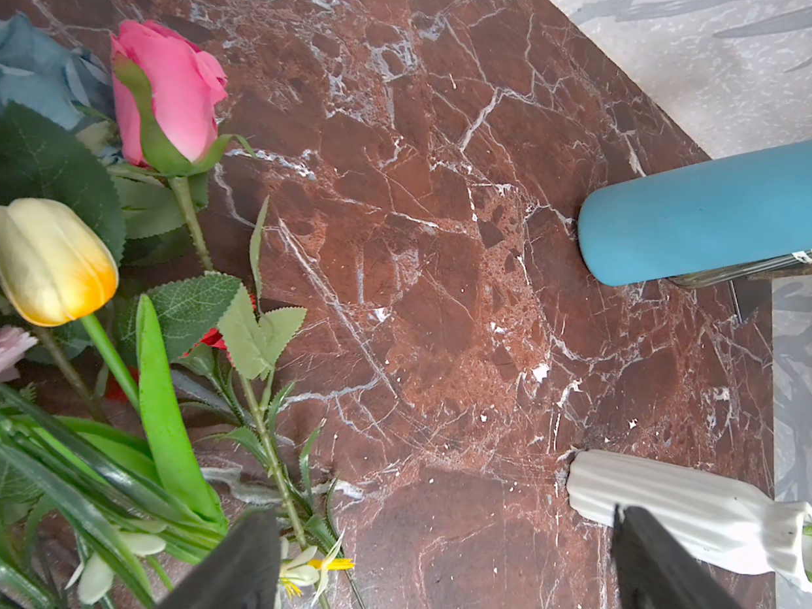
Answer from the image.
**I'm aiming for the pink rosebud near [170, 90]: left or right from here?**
Left

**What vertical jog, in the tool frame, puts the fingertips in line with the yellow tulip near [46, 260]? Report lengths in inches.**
Up 1.0 in

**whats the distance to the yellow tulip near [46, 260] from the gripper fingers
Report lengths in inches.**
Roughly 6.5 in

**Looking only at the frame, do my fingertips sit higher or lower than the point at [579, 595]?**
Higher

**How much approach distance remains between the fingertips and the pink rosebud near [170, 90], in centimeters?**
Roughly 13.7 cm

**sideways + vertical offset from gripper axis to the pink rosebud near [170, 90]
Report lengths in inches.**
Left 4.6 in / up 2.8 in

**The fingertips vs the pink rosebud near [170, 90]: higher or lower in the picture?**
Lower

